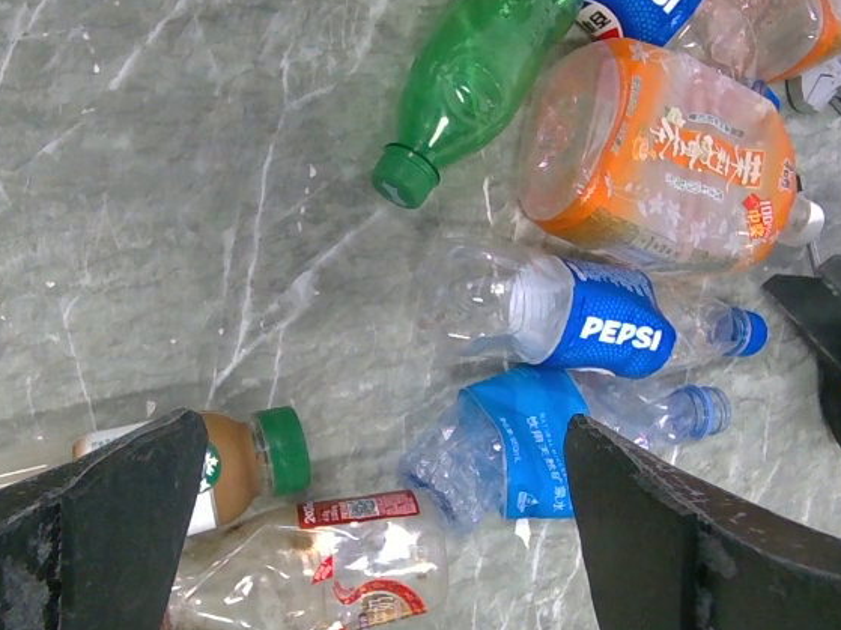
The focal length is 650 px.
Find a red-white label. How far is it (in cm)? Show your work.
Location: (328, 513)
Opposite edges: (298, 516), (417, 501)
Span in the image = √((417 - 298)² + (516 - 501)²) = 120 px
True span ≈ 5.5 cm
Distance = focal length × true span / span in the image = 650 × 5.5 / 120 = 29.8 cm
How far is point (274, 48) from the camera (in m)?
0.334
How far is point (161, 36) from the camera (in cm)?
31.5
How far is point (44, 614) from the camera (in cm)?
8.4
